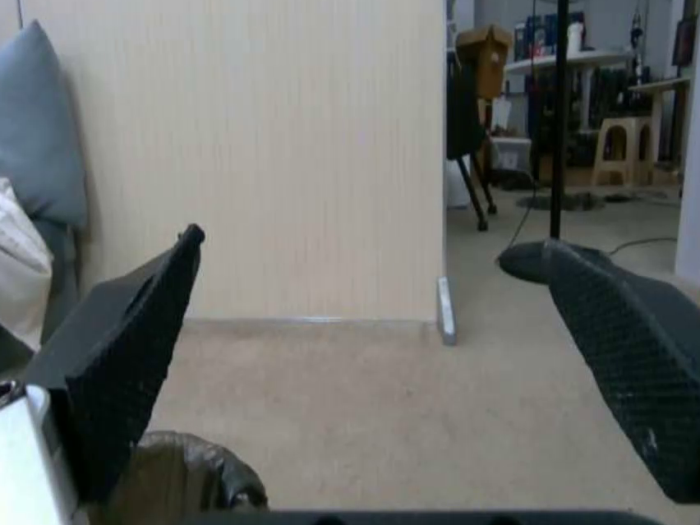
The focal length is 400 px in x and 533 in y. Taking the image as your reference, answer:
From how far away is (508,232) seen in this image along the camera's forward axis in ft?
6.77

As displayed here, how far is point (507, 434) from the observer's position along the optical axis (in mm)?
765

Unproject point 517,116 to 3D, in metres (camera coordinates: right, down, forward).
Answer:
(1.607, -1.056, 3.827)

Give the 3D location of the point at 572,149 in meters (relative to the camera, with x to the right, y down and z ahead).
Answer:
(2.211, -0.842, 3.963)

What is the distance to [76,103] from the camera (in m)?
1.20

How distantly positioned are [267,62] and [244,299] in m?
0.54

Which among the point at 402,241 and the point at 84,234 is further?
the point at 84,234

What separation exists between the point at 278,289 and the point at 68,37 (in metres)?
0.85

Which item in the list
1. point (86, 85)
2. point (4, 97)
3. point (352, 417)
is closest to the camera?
point (352, 417)

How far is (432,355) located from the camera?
1.04m

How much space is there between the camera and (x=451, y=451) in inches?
28.91

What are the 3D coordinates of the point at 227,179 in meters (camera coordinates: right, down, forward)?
(-0.366, -0.188, 1.191)

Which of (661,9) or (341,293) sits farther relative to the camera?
(661,9)

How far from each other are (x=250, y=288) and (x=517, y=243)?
4.171ft

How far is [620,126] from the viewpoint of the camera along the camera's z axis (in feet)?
9.79

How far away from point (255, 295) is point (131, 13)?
720 millimetres

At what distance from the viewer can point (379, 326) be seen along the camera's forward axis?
118.7cm

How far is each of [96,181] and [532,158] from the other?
3.12m

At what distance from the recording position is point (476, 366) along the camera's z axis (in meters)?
0.98

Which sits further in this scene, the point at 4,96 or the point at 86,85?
the point at 86,85

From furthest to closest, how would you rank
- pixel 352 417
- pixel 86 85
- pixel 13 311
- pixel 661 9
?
pixel 661 9 → pixel 86 85 → pixel 13 311 → pixel 352 417

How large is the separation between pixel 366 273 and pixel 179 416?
22.97 inches

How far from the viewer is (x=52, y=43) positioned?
1.18m
